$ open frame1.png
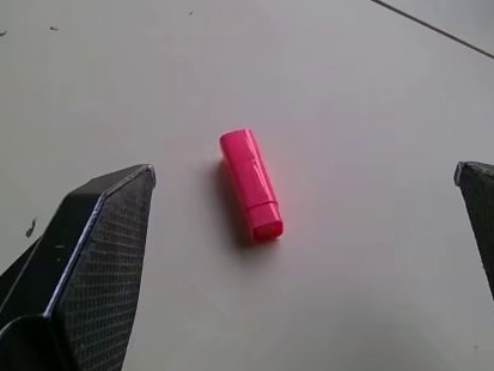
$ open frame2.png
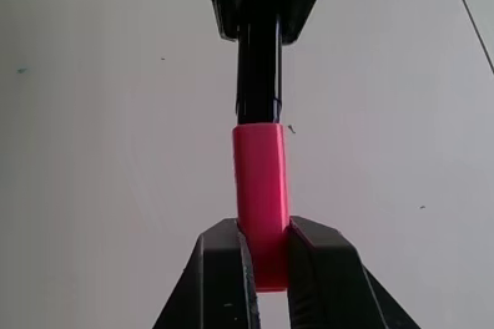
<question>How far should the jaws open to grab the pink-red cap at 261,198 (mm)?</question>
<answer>10</answer>
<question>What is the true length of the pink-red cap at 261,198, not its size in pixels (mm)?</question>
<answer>33</answer>
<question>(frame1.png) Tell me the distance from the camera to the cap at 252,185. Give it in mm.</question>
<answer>129</answer>
